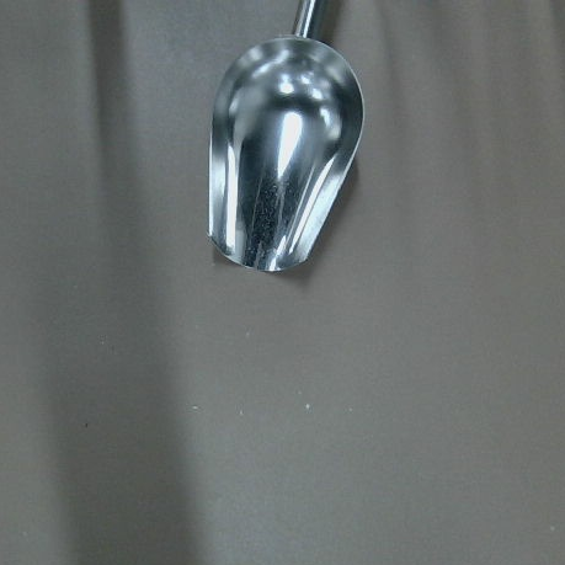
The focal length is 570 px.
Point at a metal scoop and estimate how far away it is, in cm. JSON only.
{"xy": [288, 107], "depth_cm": 37.2}
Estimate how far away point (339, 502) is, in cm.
39.5
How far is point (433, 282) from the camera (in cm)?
39.8
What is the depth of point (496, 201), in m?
0.399
